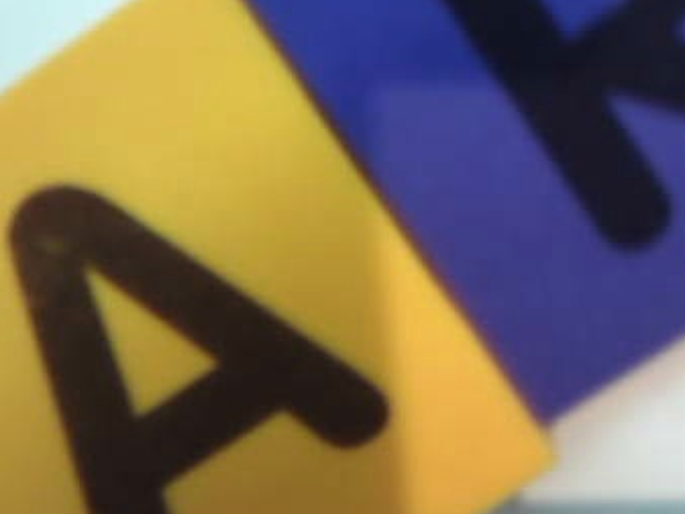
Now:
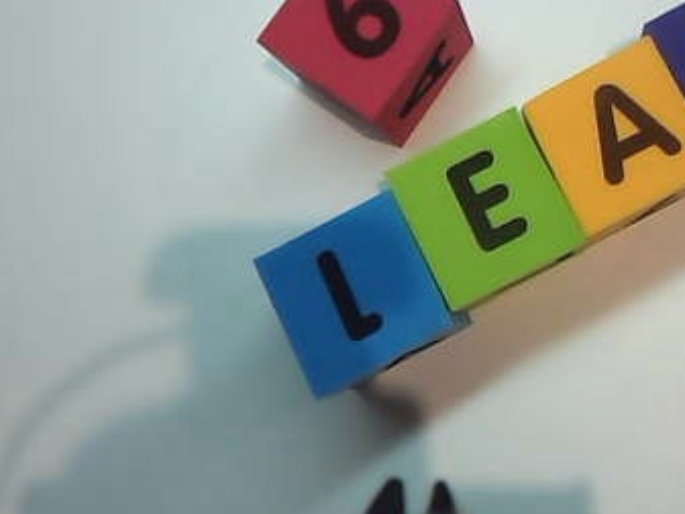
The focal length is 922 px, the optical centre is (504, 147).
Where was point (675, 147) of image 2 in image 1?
[366, 415]
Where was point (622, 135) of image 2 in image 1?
[150, 391]
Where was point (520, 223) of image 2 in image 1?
out of view
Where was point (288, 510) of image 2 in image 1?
out of view
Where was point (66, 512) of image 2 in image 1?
out of view
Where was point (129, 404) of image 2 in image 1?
out of view
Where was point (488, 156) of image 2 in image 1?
out of view
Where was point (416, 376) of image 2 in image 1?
out of view
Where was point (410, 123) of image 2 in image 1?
out of view
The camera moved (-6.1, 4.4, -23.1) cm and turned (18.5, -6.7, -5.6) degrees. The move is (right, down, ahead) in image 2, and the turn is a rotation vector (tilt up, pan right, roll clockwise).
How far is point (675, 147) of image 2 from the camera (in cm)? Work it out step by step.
Same point in image 1: (366, 415)
Lens distortion: small
Without the rotation = (366, 415) rotated by (-18.5, 6.7, 5.6) degrees = (417, 766)
Parallax in y = 766 - 147 = 619 px
Pixels from centre = 766 - 147 = 619 px
Depth = (focal length * move down - pixels from centre * move ahead) / parallax = (922 * 4.4 - 619 * (-23.1)) / 619 = (4056.8 - (-14298.9)) / 619 = 18355.7 / 619 = 29.7 cm
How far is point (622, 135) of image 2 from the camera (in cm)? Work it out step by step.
Same point in image 1: (150, 391)
Lens distortion: small
Without the rotation = (150, 391) rotated by (-18.5, 6.7, 5.6) degrees = (189, 696)
Parallax in y = 696 - 135 = 561 px
Pixels from centre = 696 - 147 = 549 px
Depth = (focal length * move down - pixels from centre * move ahead) / parallax = (922 * 4.4 - 549 * (-23.1)) / 561 = (4056.8 - (-12681.9)) / 561 = 16738.7 / 561 = 29.8 cm
